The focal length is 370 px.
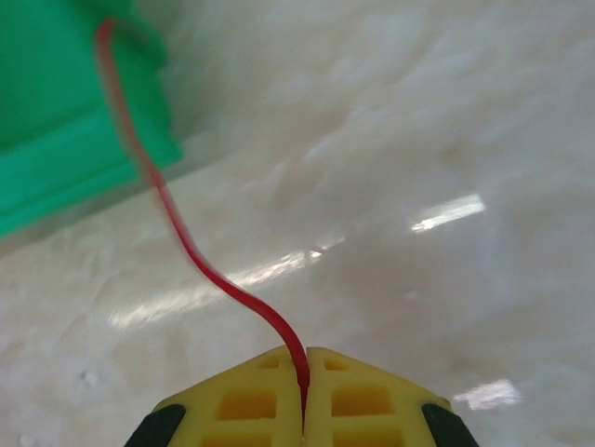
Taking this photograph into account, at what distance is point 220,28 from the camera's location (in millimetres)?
161

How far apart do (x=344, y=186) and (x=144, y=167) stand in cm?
8.1

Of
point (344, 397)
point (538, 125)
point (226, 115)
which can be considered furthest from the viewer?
point (226, 115)

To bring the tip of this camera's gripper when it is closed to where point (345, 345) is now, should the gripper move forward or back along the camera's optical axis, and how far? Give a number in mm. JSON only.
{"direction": "forward", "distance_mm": 59}

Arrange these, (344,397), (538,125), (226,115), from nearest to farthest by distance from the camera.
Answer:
(344,397), (538,125), (226,115)

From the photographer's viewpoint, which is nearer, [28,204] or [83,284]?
[28,204]

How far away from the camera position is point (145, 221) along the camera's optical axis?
0.168m

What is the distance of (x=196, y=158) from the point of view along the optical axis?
0.163 metres

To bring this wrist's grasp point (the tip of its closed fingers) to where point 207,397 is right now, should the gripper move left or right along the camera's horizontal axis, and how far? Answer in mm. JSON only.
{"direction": "left", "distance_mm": 17}

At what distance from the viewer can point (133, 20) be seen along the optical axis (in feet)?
0.543

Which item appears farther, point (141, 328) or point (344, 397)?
point (141, 328)

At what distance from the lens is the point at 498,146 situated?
0.141m

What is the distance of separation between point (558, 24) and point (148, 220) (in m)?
0.185

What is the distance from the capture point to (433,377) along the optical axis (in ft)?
0.479

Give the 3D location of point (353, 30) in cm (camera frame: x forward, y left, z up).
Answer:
(15.0, -2.3, 8.1)

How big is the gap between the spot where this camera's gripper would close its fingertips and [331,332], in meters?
0.062

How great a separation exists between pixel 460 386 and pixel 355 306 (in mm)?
51

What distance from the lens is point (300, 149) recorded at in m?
0.155

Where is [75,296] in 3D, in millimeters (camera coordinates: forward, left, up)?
(176, 108, -33)

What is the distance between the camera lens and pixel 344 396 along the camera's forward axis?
7.1cm

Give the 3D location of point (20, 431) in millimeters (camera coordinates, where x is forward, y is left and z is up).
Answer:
(182, 139, -102)

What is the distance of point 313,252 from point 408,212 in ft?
0.138

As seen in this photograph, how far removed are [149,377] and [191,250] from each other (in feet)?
0.209

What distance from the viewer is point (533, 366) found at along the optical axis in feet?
0.457

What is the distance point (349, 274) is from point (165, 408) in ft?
0.329

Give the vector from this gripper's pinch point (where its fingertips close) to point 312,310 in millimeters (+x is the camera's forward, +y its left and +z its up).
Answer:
(61, -6, 0)

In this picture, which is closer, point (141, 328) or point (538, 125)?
point (538, 125)
